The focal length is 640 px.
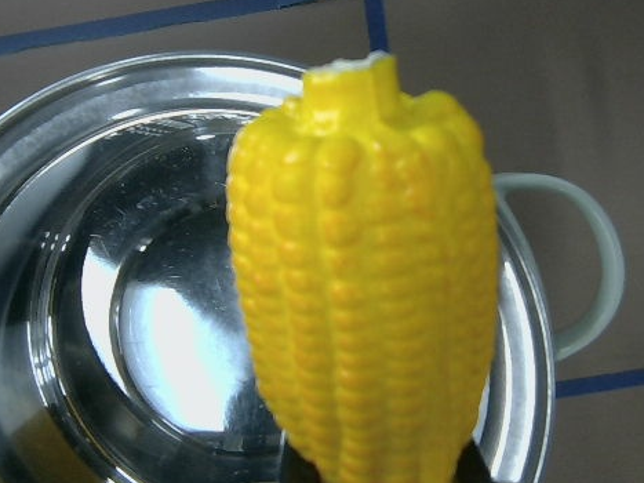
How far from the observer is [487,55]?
1.121 ft

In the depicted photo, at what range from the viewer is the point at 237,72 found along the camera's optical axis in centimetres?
22.4

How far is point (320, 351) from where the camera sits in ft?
0.377

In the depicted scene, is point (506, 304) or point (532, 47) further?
point (532, 47)

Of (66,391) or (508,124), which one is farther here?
(508,124)

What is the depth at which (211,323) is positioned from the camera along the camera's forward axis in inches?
13.01

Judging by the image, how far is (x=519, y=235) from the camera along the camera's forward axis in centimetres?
22.4

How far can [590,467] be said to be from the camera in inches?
14.74

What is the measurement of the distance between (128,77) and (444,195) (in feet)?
0.523

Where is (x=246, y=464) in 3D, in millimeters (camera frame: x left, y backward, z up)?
(39, -332, -114)

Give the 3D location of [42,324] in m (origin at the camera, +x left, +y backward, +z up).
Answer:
(0.131, -0.301, -0.039)

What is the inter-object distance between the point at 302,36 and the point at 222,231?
4.45 inches

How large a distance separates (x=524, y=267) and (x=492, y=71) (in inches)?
6.22

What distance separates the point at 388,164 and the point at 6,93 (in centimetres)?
31.2

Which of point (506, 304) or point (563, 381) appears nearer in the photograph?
point (506, 304)

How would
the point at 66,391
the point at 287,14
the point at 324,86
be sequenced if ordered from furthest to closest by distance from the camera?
the point at 287,14
the point at 66,391
the point at 324,86

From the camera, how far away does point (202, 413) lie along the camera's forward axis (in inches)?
13.15

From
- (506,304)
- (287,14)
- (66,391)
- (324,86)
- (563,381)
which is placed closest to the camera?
(324,86)

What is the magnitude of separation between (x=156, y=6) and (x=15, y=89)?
8.9cm

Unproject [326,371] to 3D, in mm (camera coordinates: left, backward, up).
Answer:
(-1, -117, -24)

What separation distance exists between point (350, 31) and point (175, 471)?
0.246 metres

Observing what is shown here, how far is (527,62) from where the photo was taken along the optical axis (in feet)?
1.123

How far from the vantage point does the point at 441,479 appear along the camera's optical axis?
0.131m
